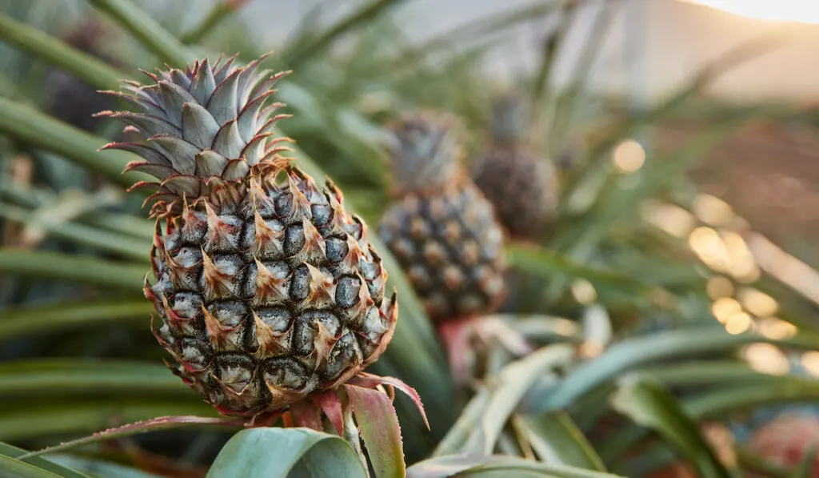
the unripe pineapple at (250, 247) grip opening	11.8 centimetres.
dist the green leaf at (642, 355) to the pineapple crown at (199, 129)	49.9 centimetres.
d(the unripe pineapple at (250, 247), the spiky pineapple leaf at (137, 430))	11.4 centimetres.
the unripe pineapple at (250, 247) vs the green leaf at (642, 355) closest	The unripe pineapple.
